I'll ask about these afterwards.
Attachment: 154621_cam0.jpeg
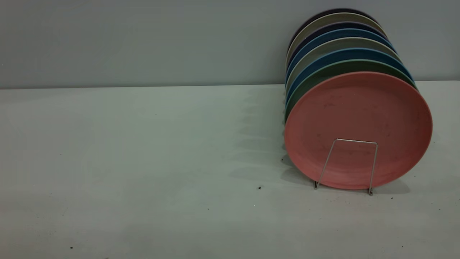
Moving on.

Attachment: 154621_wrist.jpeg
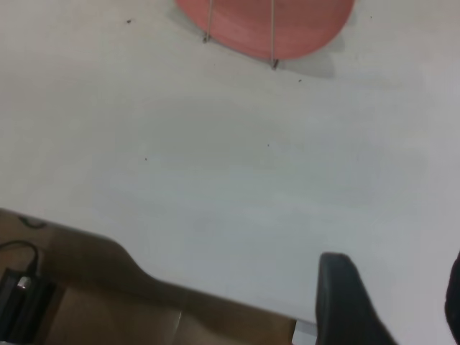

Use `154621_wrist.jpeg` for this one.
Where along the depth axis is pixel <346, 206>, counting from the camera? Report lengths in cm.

42.3 cm

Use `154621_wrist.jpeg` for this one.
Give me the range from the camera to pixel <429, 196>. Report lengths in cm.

42.8 cm

